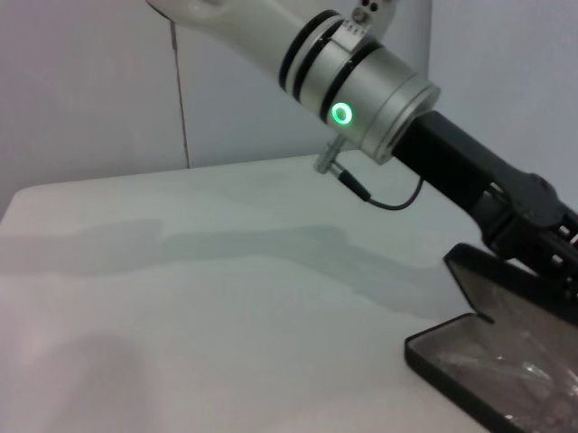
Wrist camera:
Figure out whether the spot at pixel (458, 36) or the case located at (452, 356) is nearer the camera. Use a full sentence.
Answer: Looking at the case located at (452, 356) and the spot at pixel (458, 36), the camera sits closer to the case located at (452, 356).
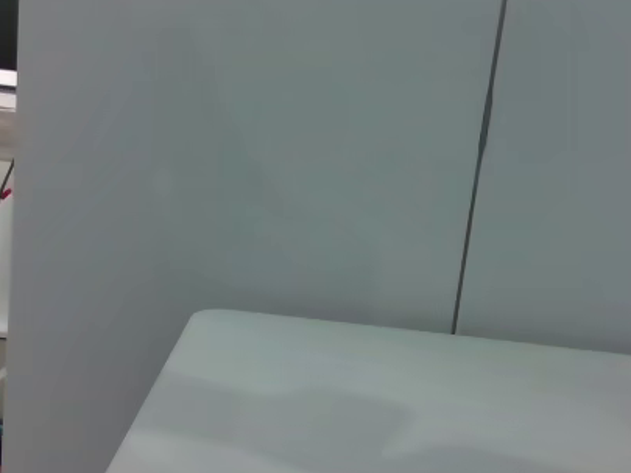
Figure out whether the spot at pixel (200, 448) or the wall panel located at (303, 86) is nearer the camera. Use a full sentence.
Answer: Looking at the wall panel located at (303, 86) and the spot at pixel (200, 448), the camera sits closer to the spot at pixel (200, 448).
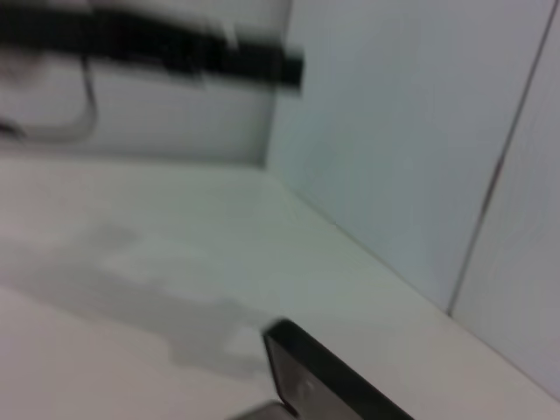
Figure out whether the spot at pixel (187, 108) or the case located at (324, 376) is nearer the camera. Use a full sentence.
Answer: Looking at the case located at (324, 376) and the spot at pixel (187, 108), the camera sits closer to the case located at (324, 376).
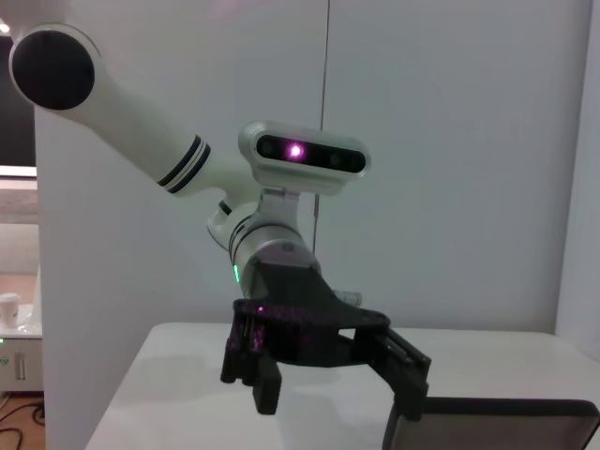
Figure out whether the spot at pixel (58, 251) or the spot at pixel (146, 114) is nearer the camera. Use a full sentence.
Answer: Looking at the spot at pixel (146, 114) and the spot at pixel (58, 251), the camera sits closer to the spot at pixel (146, 114).
